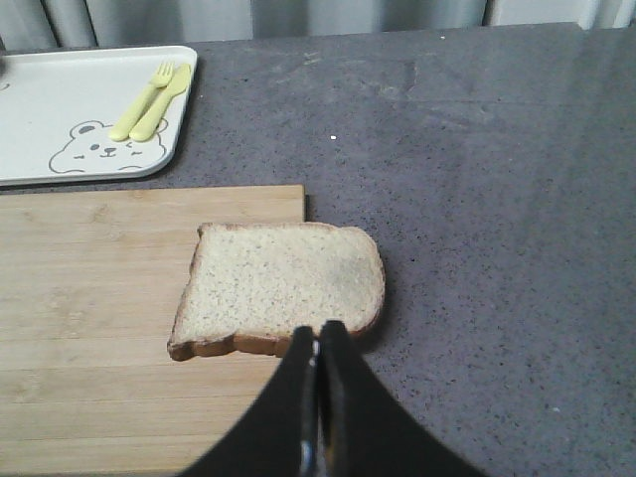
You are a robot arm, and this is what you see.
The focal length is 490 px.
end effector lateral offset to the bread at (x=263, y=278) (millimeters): 40 left
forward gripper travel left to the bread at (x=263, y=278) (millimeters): 206
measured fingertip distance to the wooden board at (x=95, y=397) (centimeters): 24
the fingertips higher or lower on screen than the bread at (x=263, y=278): lower
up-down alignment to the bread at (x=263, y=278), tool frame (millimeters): 81 down
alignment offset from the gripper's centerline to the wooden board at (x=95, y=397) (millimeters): 136 left, 130 down
